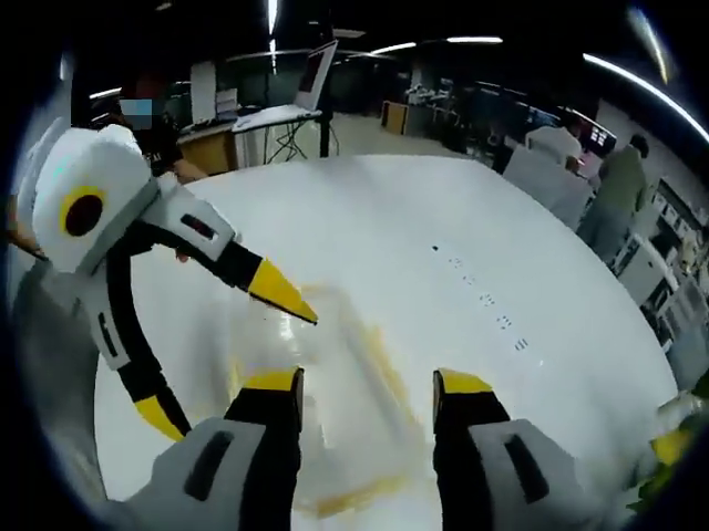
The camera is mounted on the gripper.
1. The surface at (540, 231): less than 8 inches from camera? Return a boolean.
false
2. Is the surface at (270, 93) less than 300 inches from the camera? Return a boolean.
true
3. Estimate the camera's range to the surface at (339, 86). Report lengths in inches.
160.6
4. how far the surface at (490, 250) from the surface at (460, 136)
Report lengths in inches.
198.1
5. Is the surface at (410, 183) more than 10 inches from where the picture was taken? Return a boolean.
true
